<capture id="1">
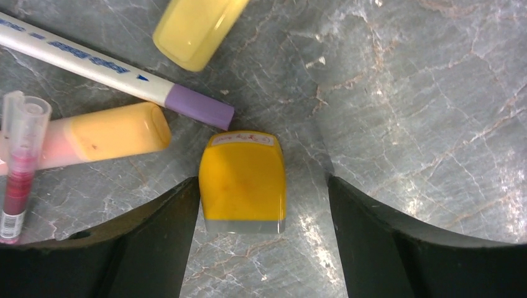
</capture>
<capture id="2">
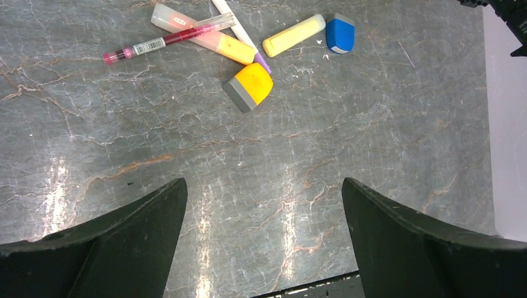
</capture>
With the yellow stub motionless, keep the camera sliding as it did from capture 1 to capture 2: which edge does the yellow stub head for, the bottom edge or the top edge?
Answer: the top edge
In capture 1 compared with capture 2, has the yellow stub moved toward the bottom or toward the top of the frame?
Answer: toward the bottom
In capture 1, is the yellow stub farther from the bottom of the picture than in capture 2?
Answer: no
